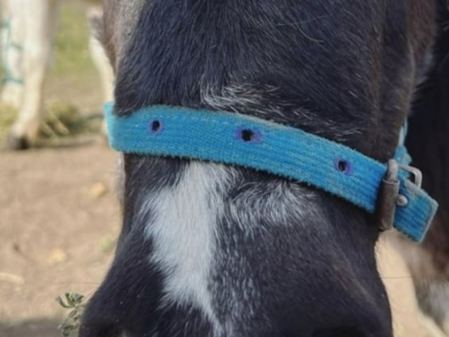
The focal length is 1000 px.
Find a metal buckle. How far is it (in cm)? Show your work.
Pixel: (393, 192)
Endpoints: (379, 230), (405, 164)
Span in pixels = √((405 - 379)² + (230 - 164)²) = 71 px
Actual span ≈ 3.6 cm
Distance = focal length · actual span / span in pixels = 1000 · 3.6 / 71 = 50.7 cm
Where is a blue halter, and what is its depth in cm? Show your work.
Pixel: (279, 159)
Endpoints: (104, 110), (435, 201)
Span in pixels = √((435 - 104)² + (201 - 110)²) = 343 px
Actual span ≈ 15.8 cm
Distance = focal length · actual span / span in pixels = 1000 · 15.8 / 343 = 46.1 cm
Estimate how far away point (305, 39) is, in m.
0.475
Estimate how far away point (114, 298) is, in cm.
43.0
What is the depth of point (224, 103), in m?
0.458
